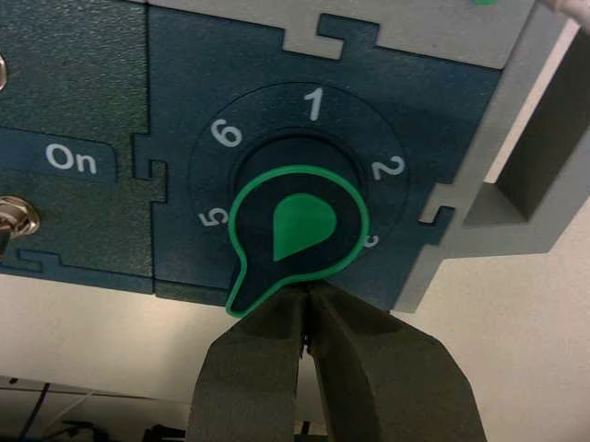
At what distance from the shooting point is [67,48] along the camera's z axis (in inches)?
4.21

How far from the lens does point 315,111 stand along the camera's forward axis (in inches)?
4.62

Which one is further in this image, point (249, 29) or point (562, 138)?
point (562, 138)

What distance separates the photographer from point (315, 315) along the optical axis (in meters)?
0.120

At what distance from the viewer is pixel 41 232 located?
0.143m

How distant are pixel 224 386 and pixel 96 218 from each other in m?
0.096

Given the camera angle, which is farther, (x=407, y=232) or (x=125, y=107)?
(x=407, y=232)

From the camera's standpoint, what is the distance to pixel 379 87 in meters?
0.113

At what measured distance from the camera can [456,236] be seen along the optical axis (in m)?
0.143

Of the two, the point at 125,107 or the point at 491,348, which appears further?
the point at 491,348

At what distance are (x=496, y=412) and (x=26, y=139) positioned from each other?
425mm

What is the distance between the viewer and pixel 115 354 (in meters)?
0.325

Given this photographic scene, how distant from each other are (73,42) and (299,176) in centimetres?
7.3

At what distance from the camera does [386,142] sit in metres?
0.123

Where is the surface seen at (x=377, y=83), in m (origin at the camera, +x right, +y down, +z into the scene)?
(0.024, -0.039, 0.113)

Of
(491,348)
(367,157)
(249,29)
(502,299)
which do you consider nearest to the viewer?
(249,29)

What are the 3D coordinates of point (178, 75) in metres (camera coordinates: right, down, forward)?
(-0.034, -0.042, 0.112)

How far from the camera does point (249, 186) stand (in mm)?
107

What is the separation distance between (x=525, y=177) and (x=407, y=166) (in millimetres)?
50

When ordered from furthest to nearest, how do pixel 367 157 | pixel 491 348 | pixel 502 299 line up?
pixel 491 348, pixel 502 299, pixel 367 157

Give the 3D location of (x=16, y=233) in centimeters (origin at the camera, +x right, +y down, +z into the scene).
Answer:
(-9.9, 0.4, 13.5)

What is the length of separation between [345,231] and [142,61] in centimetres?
7.6

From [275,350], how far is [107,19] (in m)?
0.096
